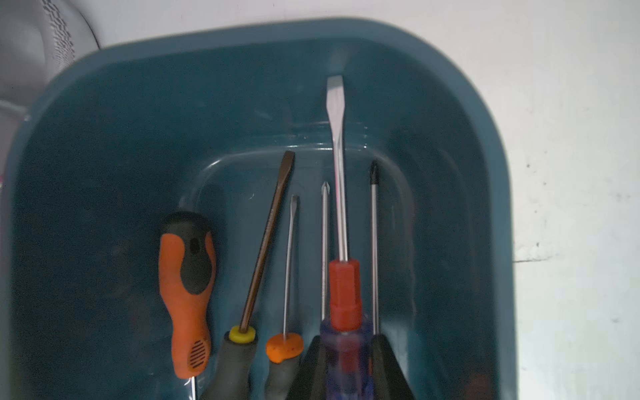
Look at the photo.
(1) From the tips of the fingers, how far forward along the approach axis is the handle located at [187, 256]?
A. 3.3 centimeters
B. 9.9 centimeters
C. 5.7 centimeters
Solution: A.
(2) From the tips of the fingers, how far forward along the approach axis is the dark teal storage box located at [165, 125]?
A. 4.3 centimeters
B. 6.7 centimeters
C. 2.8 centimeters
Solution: A.
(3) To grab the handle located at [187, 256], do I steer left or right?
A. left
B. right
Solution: A.
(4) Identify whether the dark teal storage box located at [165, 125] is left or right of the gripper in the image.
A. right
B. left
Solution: B.
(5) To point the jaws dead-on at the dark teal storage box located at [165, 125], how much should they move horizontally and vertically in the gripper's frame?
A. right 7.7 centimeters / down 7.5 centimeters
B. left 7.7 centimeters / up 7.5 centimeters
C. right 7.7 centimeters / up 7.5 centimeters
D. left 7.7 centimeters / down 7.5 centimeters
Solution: B.
